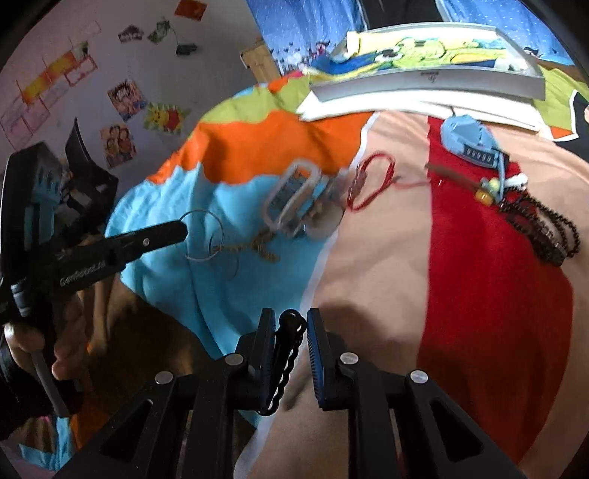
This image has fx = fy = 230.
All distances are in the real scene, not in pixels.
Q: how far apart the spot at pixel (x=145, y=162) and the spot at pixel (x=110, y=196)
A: approx. 71.8 centimetres
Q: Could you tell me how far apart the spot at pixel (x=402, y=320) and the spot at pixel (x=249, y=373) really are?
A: approx. 7.7 centimetres
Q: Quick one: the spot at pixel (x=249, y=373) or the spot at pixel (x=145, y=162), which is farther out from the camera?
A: the spot at pixel (x=145, y=162)
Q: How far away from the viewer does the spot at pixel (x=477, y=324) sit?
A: approx. 8.1 centimetres
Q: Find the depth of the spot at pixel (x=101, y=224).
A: approx. 105.1 centimetres
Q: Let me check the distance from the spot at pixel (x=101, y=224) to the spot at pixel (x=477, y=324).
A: approx. 161.7 centimetres
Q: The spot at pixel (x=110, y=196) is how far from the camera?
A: approx. 104.4 centimetres
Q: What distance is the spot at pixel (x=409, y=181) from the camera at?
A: approx. 15.8 centimetres
